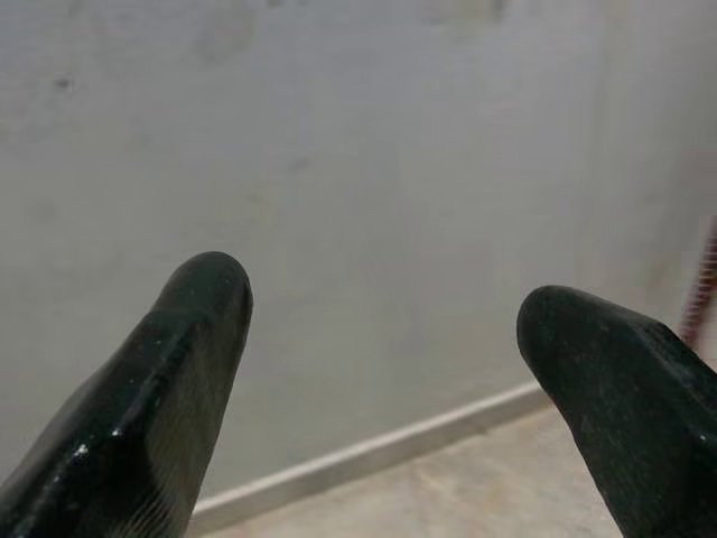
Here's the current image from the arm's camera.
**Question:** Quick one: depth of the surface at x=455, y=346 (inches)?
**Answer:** 32.8 in

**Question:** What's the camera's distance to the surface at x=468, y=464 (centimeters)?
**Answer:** 92.5 cm

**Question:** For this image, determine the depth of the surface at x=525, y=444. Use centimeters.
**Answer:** 94.6 cm

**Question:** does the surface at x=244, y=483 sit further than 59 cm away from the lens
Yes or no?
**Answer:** yes

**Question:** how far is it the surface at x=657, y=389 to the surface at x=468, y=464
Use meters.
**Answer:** 0.960 m

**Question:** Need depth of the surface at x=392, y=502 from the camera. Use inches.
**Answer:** 34.6 in

